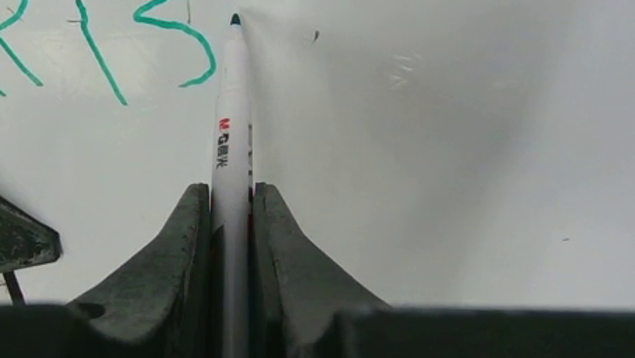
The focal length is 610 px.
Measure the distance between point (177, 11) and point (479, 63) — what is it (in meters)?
0.097

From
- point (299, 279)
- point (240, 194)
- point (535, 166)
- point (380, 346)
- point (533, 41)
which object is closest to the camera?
point (380, 346)

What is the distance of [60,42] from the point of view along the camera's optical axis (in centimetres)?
19.6

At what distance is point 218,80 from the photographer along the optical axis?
0.201m

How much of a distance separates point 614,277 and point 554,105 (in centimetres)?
7.3

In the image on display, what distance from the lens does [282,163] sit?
0.705ft

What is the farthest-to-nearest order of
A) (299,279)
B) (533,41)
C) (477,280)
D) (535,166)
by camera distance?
(477,280), (535,166), (533,41), (299,279)

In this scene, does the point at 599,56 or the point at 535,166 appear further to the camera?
the point at 535,166

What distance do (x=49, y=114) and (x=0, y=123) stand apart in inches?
0.84

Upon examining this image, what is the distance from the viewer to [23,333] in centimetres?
3.6

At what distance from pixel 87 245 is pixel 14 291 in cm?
5.0

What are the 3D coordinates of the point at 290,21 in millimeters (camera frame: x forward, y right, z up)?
(189, -9, 50)

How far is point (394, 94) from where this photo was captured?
0.201m

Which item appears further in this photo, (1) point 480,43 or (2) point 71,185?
(2) point 71,185

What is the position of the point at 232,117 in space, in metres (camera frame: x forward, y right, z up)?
(0.153, -0.022, 0.016)

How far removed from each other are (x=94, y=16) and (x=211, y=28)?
0.040m

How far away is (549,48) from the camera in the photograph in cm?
19.1

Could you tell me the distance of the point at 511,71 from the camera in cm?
19.6

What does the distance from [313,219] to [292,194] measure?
0.043ft

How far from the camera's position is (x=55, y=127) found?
0.699ft

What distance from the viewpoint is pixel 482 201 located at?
0.220 metres

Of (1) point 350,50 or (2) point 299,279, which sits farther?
(1) point 350,50

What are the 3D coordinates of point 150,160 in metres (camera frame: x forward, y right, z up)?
(0.219, -0.062, 0.007)
